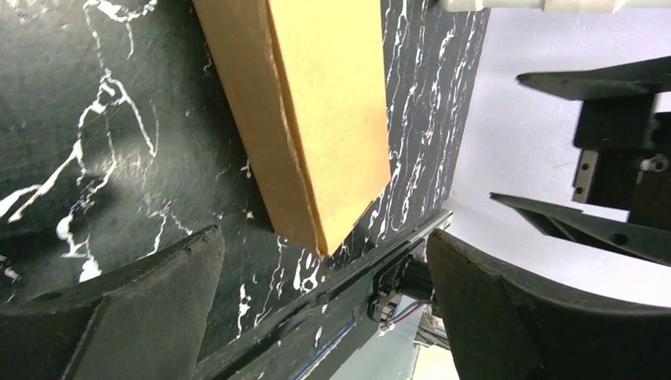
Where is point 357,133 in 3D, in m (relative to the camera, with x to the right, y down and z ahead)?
(0.018, -0.038, 0.216)

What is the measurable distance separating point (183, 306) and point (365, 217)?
11.73 inches

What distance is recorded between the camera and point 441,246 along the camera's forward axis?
0.421 ft

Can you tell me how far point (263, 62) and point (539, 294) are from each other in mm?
133

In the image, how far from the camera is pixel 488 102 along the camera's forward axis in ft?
2.286

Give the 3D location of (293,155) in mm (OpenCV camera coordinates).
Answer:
(-19, -20, 179)

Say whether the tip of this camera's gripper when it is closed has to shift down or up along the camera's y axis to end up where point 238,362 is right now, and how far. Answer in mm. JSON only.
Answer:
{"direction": "down", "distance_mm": 117}

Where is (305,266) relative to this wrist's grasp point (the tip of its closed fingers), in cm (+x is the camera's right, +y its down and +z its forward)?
(-1.9, 4.9, 16.2)

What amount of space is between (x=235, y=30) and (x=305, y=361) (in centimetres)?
33.1

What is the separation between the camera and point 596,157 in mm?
273

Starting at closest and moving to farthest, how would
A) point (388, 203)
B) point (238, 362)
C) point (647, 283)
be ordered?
point (238, 362), point (388, 203), point (647, 283)

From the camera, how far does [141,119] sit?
0.504 feet

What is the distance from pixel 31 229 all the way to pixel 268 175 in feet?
0.373

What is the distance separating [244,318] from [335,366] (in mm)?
227

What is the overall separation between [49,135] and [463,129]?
69.2 cm

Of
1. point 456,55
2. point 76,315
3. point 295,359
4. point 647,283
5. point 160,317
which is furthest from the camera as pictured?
point 647,283

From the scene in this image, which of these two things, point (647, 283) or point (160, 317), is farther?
point (647, 283)

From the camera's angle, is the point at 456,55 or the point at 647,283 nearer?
the point at 456,55

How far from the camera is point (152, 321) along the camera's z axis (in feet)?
0.293

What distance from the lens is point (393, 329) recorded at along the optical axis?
62.6cm

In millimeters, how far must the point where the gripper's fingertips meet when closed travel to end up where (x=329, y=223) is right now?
68

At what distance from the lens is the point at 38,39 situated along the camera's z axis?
0.384 feet

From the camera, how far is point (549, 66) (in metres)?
0.631

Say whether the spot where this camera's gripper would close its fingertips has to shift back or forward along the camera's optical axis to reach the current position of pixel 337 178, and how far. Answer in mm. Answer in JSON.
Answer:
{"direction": "forward", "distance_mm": 61}

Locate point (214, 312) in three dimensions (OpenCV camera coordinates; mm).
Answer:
(-76, 79, 226)

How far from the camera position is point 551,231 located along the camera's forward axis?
0.899 feet

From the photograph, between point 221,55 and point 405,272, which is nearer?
point 221,55
